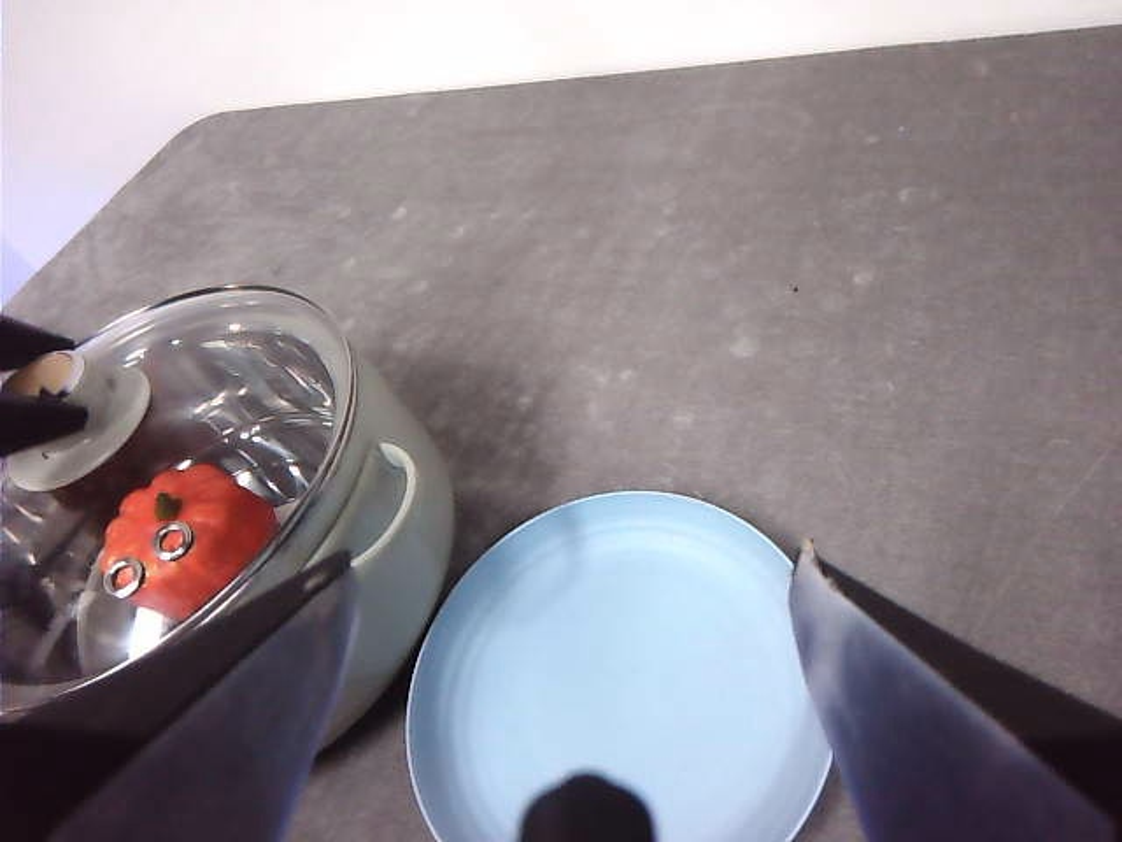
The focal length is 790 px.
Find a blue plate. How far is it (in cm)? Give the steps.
Position in the image: (614, 644)
Edges: (618, 493), (618, 784)
Size in the image = 784 - 493 = 291 px
True size ≈ 14.0 cm
Distance from the camera = focal length · true size / size in the image = 790 · 14.0 / 291 = 38.0 cm
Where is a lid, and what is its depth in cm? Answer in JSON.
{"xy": [216, 393], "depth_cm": 47.1}
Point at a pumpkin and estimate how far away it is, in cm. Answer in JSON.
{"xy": [184, 534], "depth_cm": 38.0}
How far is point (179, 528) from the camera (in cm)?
38.2
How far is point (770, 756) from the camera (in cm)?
34.0
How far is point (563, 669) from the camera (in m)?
0.392
